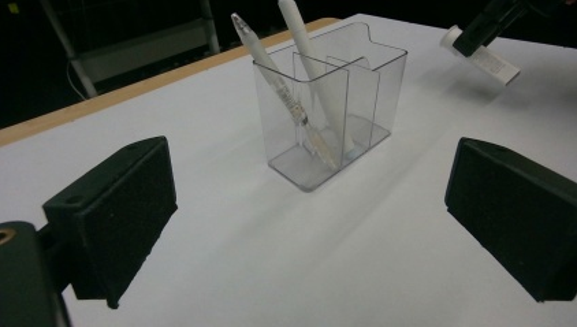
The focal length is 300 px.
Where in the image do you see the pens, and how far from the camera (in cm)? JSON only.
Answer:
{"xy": [293, 101], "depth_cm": 20.8}

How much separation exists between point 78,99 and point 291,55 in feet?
5.629

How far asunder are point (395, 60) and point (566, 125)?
0.212 metres

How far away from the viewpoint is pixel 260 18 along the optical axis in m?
2.596

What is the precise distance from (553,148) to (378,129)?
0.166 meters

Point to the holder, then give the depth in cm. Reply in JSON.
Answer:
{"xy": [331, 112], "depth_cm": 21.7}

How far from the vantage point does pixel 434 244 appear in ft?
0.682

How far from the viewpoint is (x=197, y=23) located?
1763mm

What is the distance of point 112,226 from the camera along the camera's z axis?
0.213 feet

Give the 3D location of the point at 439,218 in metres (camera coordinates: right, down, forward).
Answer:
(0.115, 0.042, 0.225)

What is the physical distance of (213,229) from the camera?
9.02 inches

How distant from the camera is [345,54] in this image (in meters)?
0.284

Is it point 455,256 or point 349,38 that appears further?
point 349,38

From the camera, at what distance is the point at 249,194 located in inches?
10.05

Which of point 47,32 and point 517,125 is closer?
point 517,125

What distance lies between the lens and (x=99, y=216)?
0.060m

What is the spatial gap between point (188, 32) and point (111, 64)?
47.0 centimetres

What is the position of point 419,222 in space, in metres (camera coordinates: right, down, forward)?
(0.098, 0.044, 0.223)

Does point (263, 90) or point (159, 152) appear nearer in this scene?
point (159, 152)
